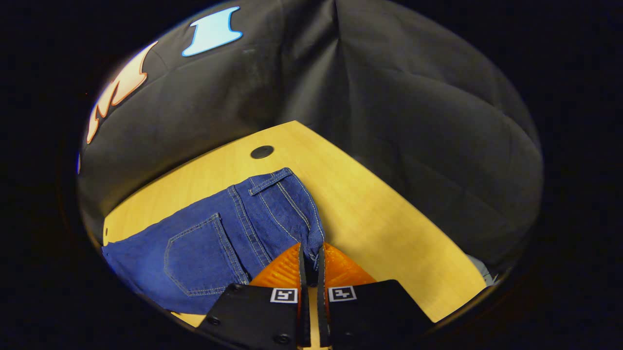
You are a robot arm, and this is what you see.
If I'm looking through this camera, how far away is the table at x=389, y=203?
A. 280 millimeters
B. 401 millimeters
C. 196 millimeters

C

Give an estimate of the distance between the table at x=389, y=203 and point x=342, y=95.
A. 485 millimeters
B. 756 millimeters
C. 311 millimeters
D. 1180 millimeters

A

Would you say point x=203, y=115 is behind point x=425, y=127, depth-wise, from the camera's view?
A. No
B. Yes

A

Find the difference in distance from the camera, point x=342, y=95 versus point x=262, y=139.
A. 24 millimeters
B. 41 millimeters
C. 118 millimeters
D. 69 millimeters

C

